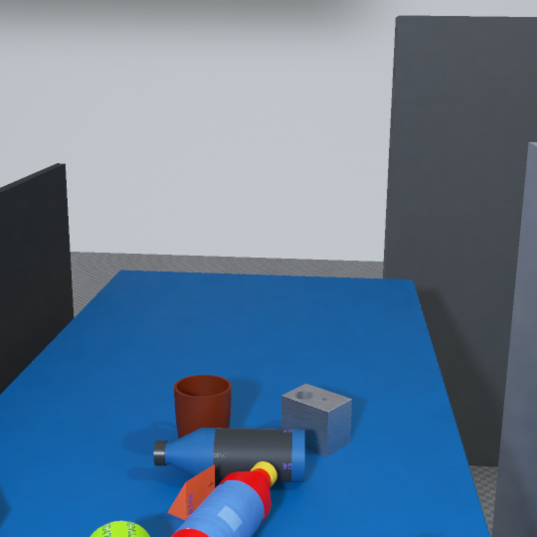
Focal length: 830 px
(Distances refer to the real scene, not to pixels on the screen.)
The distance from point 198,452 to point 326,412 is 17.6 centimetres.
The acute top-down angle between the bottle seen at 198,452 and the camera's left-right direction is 1°.
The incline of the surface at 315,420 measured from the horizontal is 90°.
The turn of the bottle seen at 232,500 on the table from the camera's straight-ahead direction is 22°.
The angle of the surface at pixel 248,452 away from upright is 32°.
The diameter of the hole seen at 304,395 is 2.6 centimetres.
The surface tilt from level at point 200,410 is 89°.
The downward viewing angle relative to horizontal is 15°.
